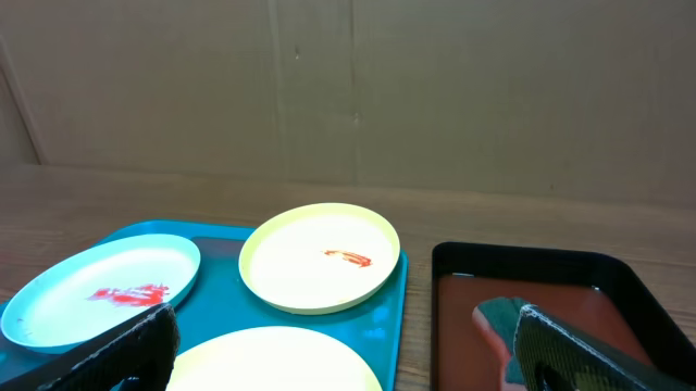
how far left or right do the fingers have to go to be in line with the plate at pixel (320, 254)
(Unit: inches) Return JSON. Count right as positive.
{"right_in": -1.3}

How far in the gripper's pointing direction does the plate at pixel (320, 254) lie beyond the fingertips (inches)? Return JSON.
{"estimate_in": 11.4}

